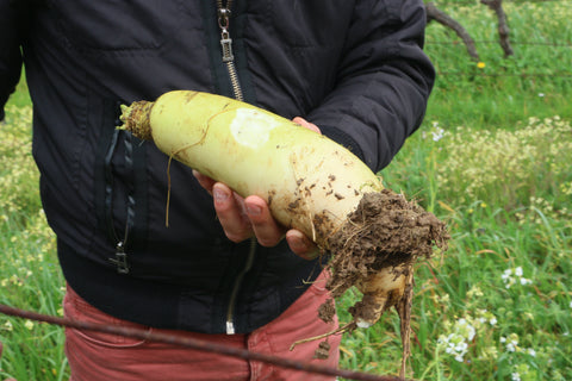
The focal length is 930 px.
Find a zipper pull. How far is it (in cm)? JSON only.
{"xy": [225, 35], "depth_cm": 110.8}
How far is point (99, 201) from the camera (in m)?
1.122
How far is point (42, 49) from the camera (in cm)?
114.7
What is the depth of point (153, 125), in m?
1.115
